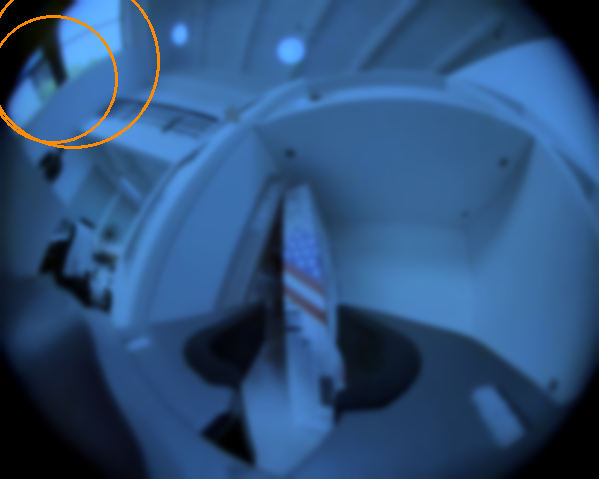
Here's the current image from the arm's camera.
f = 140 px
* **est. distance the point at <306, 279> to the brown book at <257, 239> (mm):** 74
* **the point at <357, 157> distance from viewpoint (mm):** 174
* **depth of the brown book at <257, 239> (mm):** 158
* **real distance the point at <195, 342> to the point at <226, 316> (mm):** 25
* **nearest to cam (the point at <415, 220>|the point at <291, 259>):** point at <291, 259>
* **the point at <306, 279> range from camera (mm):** 119
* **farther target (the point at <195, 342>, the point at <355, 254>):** point at <355, 254>
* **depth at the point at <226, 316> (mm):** 61
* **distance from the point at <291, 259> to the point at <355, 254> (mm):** 200
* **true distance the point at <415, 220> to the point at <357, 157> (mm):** 189
